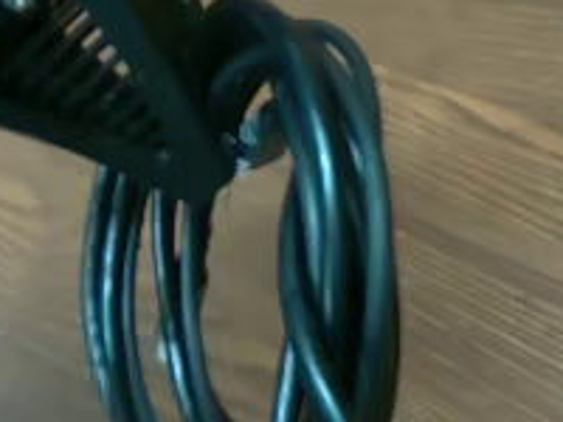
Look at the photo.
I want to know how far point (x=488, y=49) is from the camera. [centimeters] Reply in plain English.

48.7 centimetres, roughly.

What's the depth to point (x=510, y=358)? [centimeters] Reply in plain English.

Point (x=510, y=358) sits about 39.8 centimetres away.

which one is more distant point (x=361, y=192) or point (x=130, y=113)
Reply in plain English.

Farther: point (x=130, y=113)

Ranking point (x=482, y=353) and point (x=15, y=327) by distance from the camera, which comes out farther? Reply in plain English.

That's point (x=15, y=327).

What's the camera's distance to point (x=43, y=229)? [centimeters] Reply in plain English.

Estimated at 59.5 centimetres.

